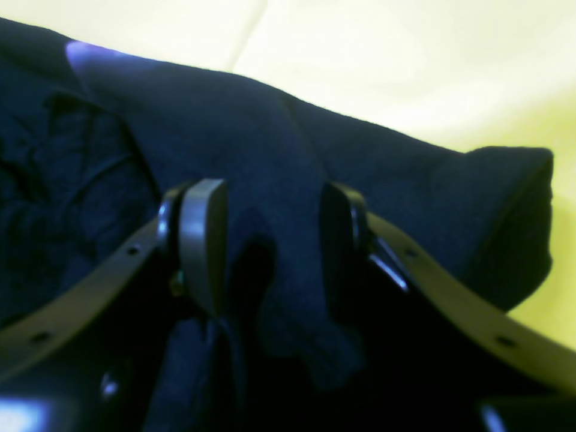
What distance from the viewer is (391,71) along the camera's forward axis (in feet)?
0.53

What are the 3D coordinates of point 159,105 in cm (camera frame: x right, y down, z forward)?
(-5.9, -5.1, 14.7)

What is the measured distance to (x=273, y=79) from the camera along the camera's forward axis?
174mm

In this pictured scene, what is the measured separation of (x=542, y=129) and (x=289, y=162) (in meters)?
0.11

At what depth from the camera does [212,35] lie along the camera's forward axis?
188 millimetres

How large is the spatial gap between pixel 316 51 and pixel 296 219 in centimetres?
10.0

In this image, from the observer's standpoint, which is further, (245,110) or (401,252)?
(245,110)

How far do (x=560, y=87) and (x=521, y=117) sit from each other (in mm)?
20

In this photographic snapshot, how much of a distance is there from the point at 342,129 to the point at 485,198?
0.06 meters

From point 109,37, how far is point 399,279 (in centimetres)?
23.1

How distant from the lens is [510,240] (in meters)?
0.11

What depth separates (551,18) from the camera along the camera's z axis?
151 millimetres

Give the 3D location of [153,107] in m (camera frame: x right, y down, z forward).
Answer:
(-0.062, -0.050, 0.148)

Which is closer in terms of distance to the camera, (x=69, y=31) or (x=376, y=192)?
(x=376, y=192)

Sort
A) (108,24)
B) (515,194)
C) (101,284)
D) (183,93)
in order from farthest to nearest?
(108,24) → (183,93) → (515,194) → (101,284)

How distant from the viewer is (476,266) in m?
0.10

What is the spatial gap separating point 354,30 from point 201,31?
0.09 meters

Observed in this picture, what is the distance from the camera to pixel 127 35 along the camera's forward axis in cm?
20.2

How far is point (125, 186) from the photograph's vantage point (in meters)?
0.14

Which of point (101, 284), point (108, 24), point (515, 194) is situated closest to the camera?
point (101, 284)

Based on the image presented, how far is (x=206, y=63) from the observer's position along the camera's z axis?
186mm

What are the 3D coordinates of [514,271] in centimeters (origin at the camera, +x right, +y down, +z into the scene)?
(7.3, 1.8, 11.0)

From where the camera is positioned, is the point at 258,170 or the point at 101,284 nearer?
the point at 101,284
